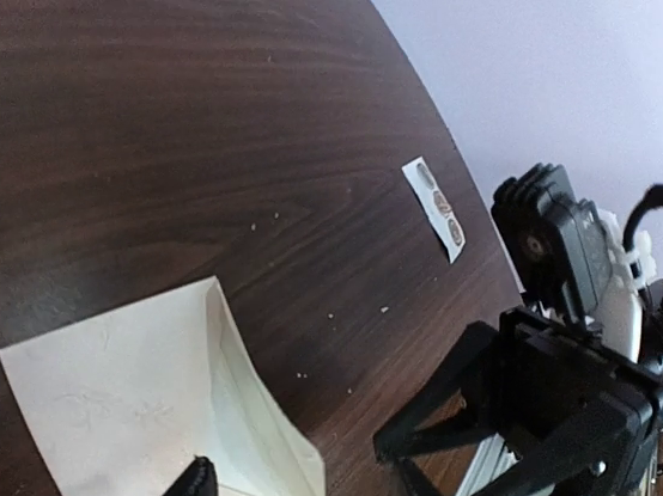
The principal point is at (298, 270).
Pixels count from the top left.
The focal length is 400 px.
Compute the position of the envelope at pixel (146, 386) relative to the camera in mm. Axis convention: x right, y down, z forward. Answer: [-67, 51, 163]
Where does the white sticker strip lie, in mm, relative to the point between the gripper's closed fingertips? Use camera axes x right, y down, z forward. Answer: [146, -128, 325]
